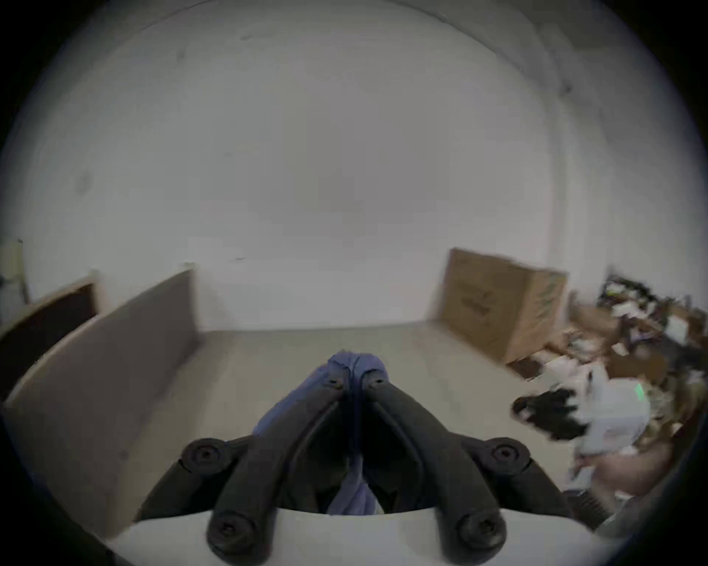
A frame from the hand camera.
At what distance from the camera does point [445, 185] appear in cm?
115 cm
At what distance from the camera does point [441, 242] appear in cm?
124 cm
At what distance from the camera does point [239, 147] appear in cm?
81 cm
